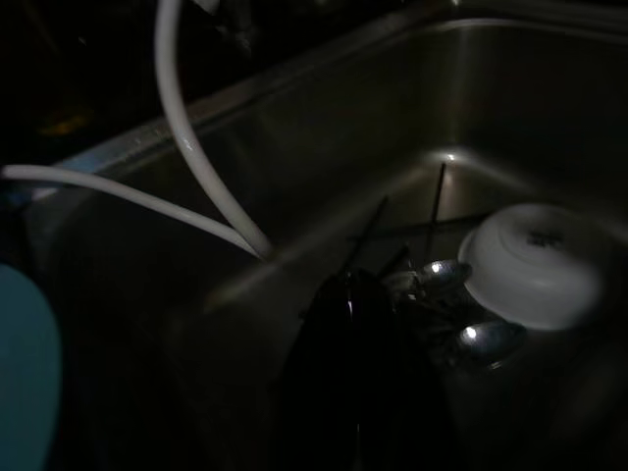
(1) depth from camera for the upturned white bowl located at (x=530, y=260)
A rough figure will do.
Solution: 16 inches
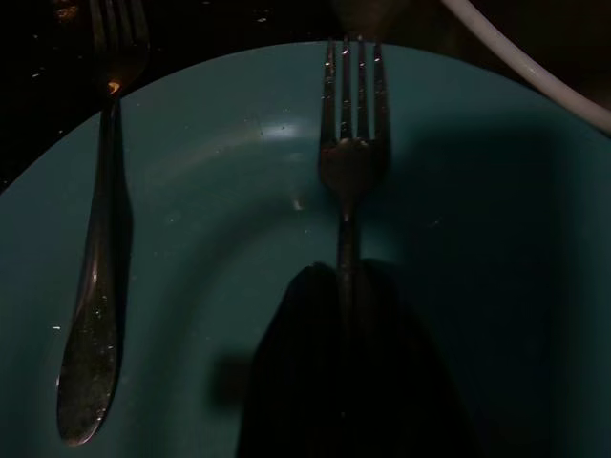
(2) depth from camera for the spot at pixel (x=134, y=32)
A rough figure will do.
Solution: 6 inches
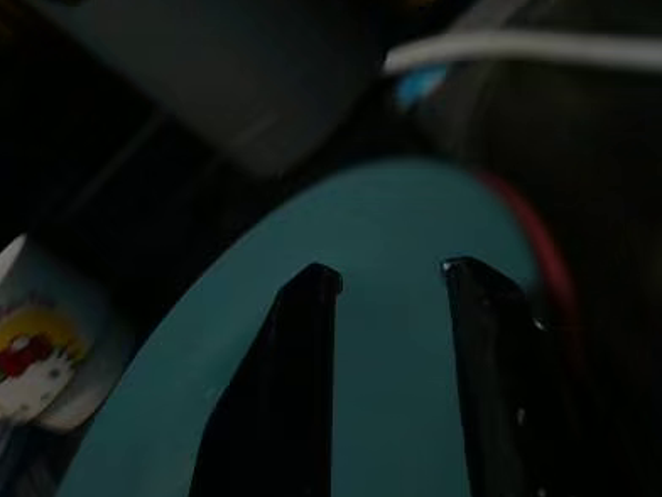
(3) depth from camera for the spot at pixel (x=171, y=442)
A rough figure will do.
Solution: 11 inches
